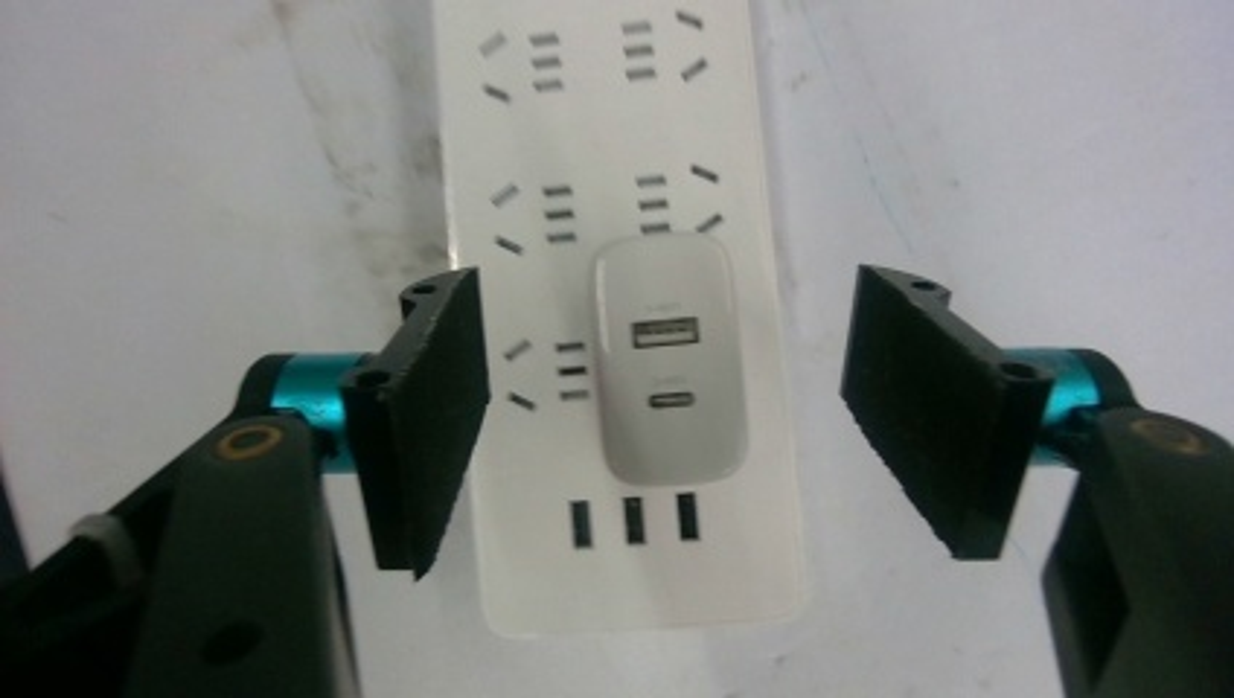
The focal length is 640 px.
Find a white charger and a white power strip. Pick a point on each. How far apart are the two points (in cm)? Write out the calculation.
White charger: at (673, 428), depth ~ 16.5 cm
White power strip: at (600, 138), depth ~ 16.9 cm
Offset in the image plane ~ 8.0 cm
Depth offset = 16.9 - 16.5 = 0.4 cm
Distance = sqrt(offset in the image plane**2 + depth offset**2) = sqrt(8.0**2 + 0.4**2) = 8.0 cm
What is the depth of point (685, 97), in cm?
16.8
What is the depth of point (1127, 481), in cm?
6.3
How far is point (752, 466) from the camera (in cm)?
16.3
